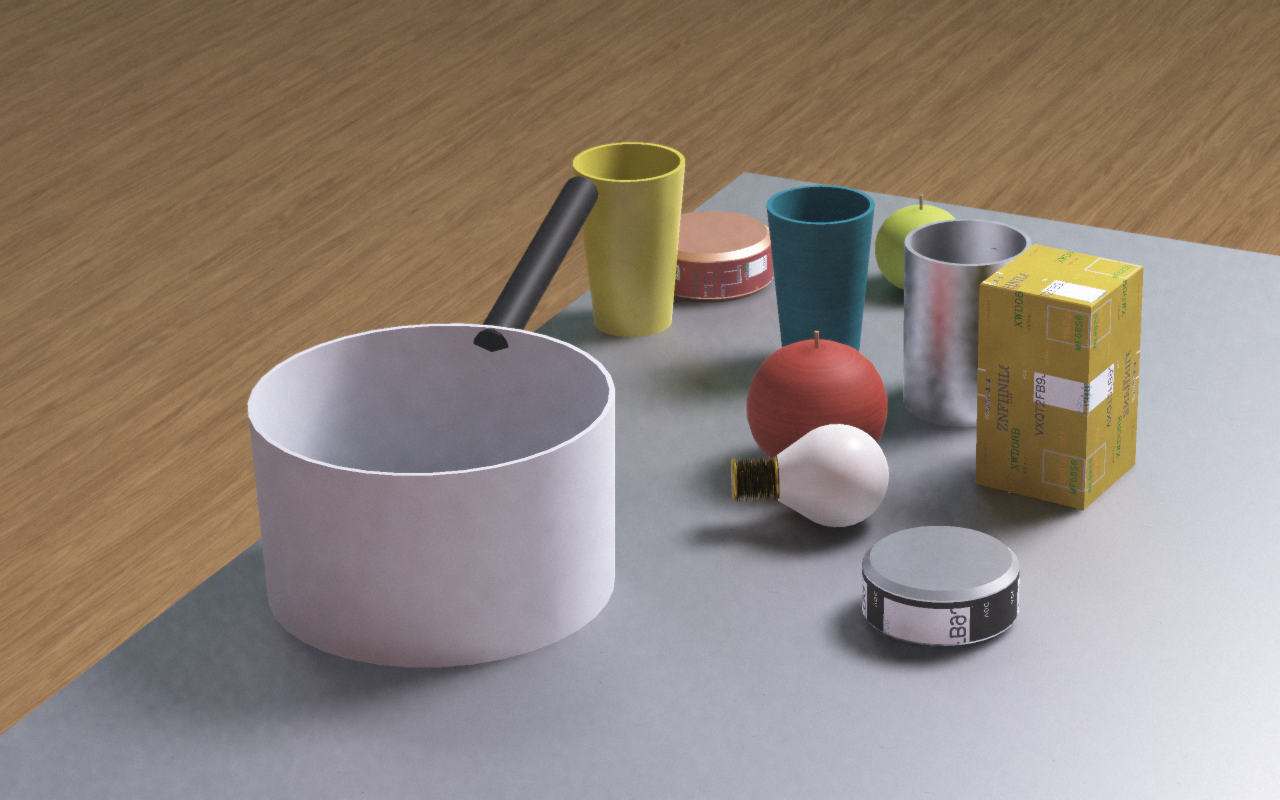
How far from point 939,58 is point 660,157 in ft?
8.63

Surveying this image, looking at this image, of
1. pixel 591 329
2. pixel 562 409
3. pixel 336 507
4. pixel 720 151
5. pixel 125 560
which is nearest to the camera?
pixel 336 507

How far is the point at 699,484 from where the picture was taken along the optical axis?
2016 millimetres

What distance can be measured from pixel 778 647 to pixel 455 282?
229.2 cm

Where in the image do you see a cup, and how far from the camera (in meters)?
(632, 235), 2.180 meters

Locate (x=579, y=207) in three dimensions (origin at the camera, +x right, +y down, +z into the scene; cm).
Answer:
(-3.6, -11.6, 205.4)

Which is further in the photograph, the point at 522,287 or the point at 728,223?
the point at 728,223

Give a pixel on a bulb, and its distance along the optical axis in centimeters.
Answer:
[820, 476], 192.7 centimeters

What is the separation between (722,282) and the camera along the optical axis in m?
2.26

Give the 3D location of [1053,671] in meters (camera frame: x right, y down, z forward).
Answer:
(0.218, 0.143, 1.801)

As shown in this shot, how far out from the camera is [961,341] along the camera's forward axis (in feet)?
6.75

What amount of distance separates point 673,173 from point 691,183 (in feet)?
7.23

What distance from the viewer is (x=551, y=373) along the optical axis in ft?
6.35

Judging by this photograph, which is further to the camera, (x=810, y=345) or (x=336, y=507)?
(x=810, y=345)

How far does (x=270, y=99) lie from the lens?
15.431 feet

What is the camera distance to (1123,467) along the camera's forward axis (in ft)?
6.59

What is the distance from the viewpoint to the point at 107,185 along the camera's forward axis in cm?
441.3

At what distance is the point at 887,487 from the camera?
2.01 meters

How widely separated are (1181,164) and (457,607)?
107.82 inches
